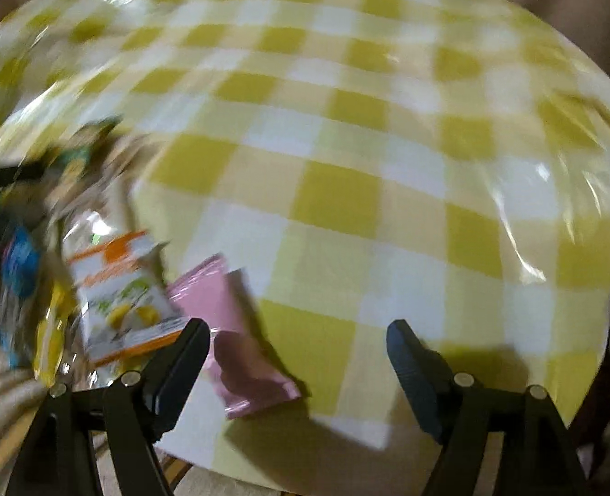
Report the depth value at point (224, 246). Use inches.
Looks like 6.7 in.
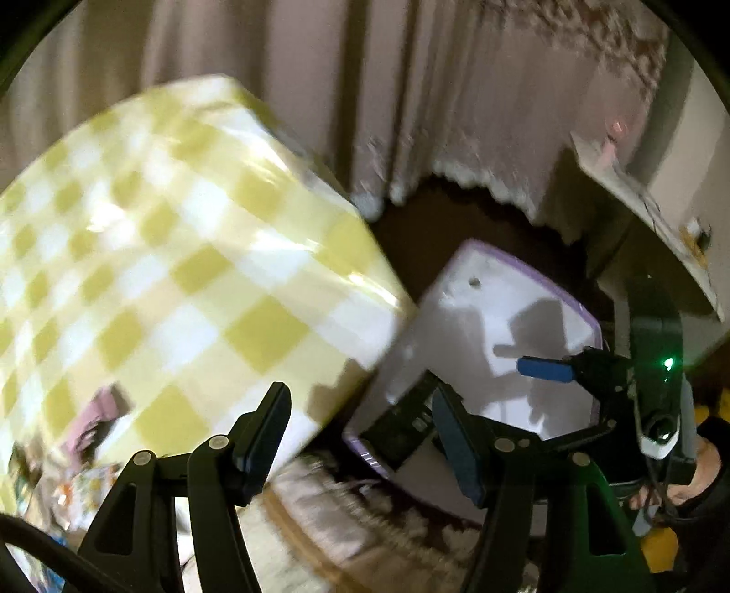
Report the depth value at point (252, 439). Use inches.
Looks like 3.0 in.
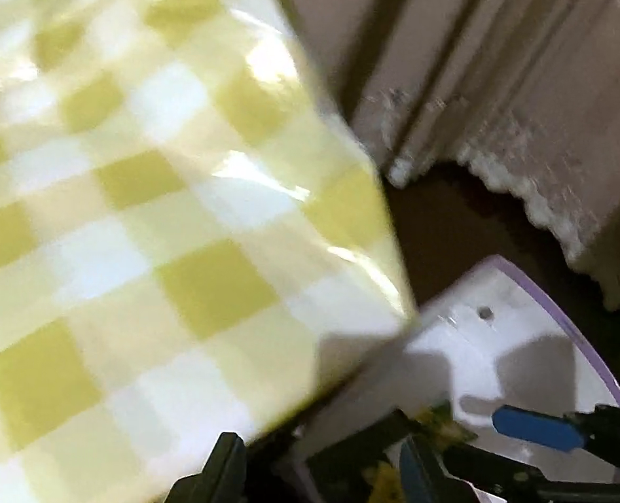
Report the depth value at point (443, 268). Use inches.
Looks like 49.5 in.
